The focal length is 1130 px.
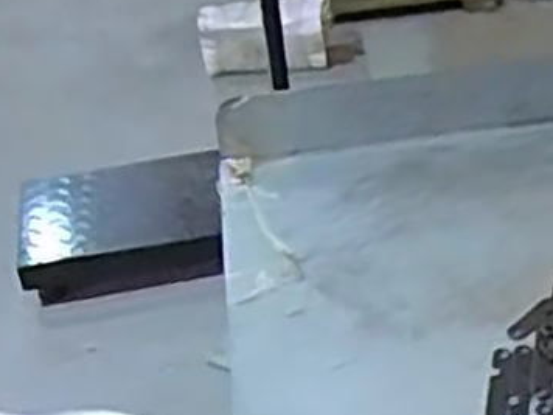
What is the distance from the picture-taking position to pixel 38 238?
1903mm

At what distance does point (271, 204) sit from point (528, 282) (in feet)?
0.52

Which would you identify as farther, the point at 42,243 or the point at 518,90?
the point at 42,243

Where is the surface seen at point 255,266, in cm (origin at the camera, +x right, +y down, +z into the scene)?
(-1.0, 2.9, 55.7)

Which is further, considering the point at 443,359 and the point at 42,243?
the point at 42,243

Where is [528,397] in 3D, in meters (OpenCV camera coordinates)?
(0.104, 0.078, 0.456)

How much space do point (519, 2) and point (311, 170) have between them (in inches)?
87.53

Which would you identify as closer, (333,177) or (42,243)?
(333,177)

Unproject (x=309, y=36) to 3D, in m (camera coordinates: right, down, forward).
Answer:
(0.074, -0.375, 2.485)

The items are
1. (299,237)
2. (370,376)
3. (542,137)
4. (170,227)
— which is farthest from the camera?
(170,227)

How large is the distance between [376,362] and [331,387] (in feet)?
0.08

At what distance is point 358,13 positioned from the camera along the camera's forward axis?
266.0 centimetres

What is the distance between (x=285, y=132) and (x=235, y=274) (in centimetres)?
12.3

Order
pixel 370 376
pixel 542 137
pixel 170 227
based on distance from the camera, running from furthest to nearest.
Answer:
1. pixel 170 227
2. pixel 542 137
3. pixel 370 376

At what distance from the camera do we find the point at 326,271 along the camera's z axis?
1.808 ft

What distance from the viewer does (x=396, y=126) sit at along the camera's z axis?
64.5 cm

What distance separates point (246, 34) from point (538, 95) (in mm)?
1828

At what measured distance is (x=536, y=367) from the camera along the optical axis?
1.551ft

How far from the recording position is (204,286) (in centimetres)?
189.5

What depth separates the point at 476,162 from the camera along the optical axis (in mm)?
628

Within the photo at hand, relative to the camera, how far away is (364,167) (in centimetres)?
63.0

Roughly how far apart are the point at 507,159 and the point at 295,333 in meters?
0.18

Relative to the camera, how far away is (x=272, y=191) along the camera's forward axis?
0.63m
